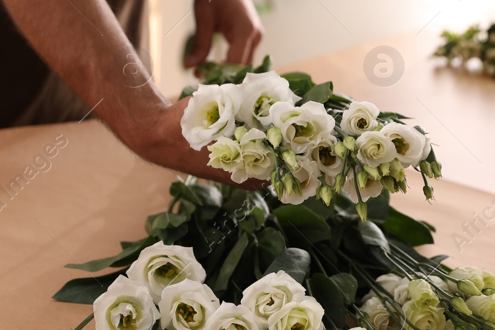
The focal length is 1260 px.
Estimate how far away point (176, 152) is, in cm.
106.8
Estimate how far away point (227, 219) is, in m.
1.14
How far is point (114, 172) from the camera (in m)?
1.36
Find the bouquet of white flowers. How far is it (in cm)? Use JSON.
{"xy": [293, 263], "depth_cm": 104.2}
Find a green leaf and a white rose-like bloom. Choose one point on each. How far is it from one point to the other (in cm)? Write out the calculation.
Green leaf: pixel (116, 258), depth ≈ 110.4 cm
White rose-like bloom: pixel (165, 267), depth ≈ 103.0 cm
Gap across the image ≈ 4.9 cm
Depth gap = 110.4 - 103.0 = 7.4 cm
Distance = √(gap across the image² + depth gap²) = √(4.9² + 7.4²) = 8.9 cm
